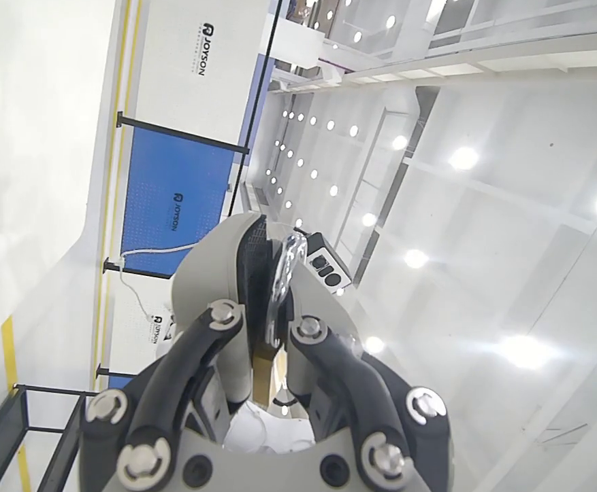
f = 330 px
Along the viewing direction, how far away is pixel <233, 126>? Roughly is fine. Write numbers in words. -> Two hundred ninety centimetres.
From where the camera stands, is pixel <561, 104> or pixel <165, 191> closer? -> Pixel <165, 191>.
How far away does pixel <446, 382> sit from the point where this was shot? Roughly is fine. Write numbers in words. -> Seven hundred forty centimetres.
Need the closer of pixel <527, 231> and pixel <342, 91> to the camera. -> Pixel <527, 231>.
